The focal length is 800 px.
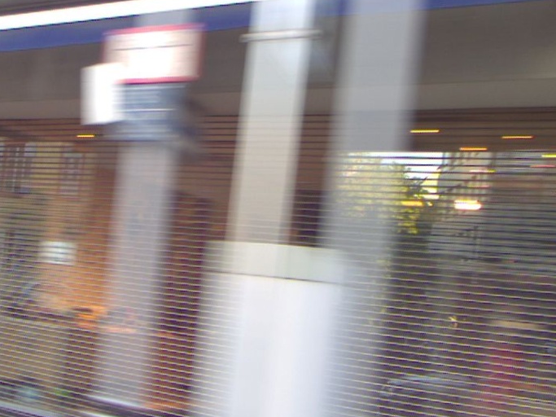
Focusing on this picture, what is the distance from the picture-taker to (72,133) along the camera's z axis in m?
7.29

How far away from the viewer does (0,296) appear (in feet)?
24.7

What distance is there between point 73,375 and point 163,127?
5650 millimetres

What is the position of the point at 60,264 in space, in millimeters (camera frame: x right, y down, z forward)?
(-2048, 494, 7353)

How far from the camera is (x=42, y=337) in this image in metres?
7.99

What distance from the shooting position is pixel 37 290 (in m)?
7.40

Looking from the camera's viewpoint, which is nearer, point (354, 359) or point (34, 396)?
point (354, 359)

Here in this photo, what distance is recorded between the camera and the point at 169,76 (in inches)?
115

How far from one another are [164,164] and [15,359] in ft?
19.7

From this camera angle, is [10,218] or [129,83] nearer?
[129,83]

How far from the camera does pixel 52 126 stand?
7.63 metres

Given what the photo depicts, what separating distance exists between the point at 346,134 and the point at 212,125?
1.44 metres

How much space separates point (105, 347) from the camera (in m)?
6.97

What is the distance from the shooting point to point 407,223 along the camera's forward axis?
5.99 metres

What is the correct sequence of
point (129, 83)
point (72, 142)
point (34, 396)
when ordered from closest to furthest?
point (129, 83), point (34, 396), point (72, 142)

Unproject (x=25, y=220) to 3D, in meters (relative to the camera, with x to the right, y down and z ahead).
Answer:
(-2.44, 0.10, 7.56)

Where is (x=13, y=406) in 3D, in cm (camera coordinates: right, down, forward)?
(-258, 184, 741)

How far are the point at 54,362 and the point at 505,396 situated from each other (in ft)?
14.1

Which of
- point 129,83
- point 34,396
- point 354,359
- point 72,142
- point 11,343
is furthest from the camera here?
point 72,142

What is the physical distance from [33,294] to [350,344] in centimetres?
685

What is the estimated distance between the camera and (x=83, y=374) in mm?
7961

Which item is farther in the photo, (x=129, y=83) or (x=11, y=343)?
(x=11, y=343)

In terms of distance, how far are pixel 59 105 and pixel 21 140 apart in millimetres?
1816
